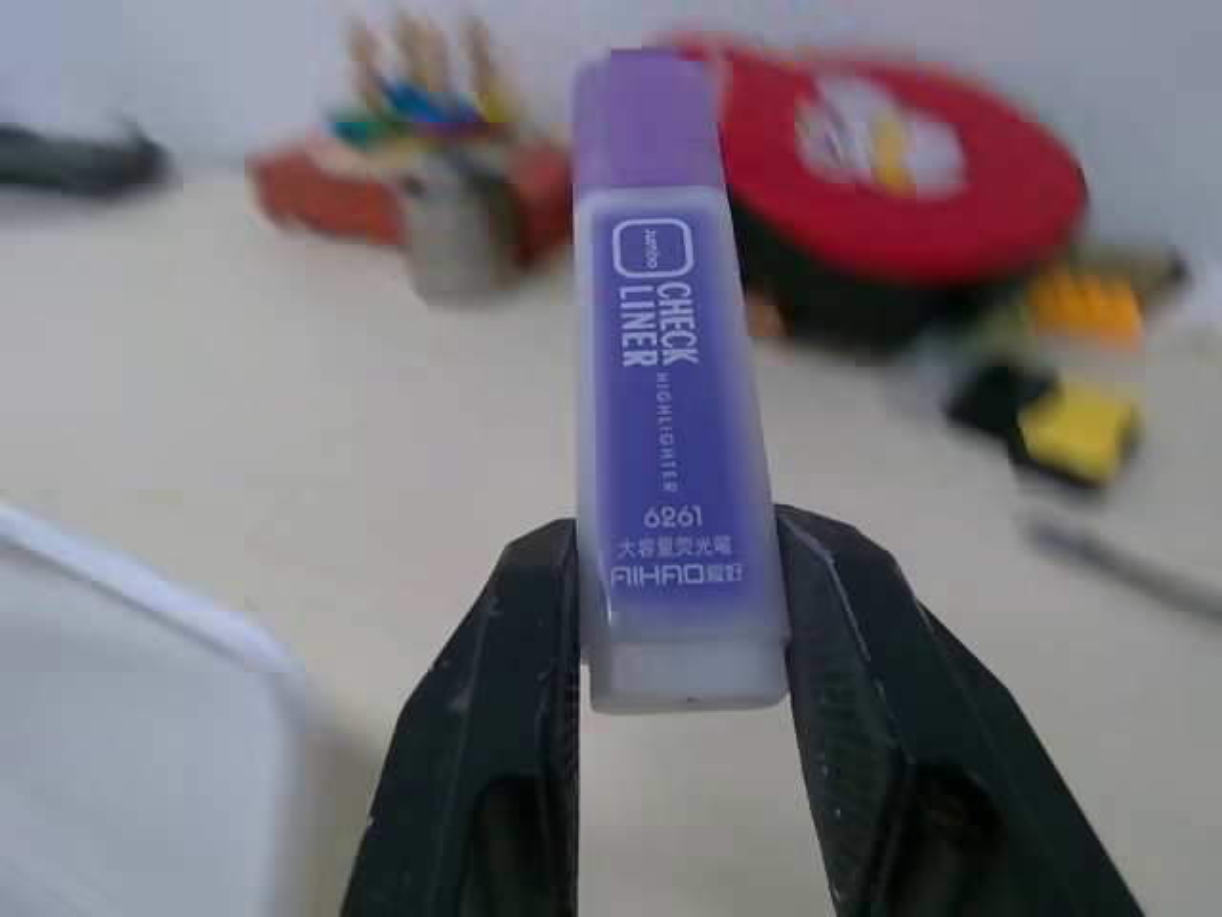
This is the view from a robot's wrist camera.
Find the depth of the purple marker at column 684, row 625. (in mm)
86 millimetres

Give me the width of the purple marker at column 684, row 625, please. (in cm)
2.4 centimetres

